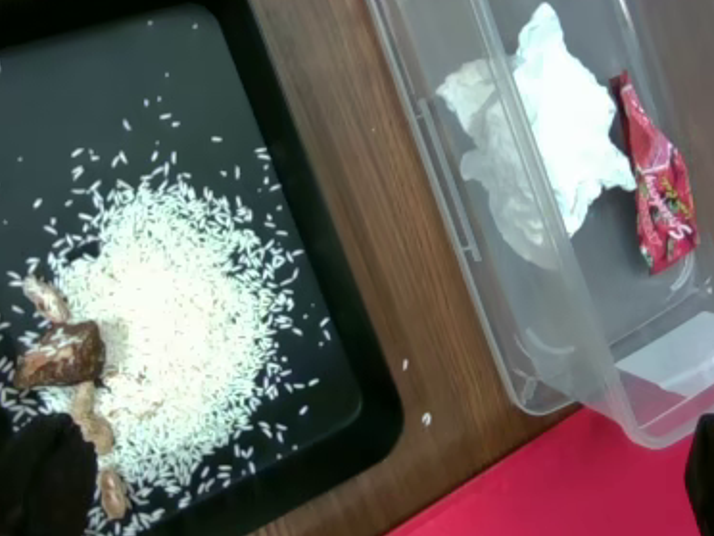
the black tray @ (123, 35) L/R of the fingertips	left
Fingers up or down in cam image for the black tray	up
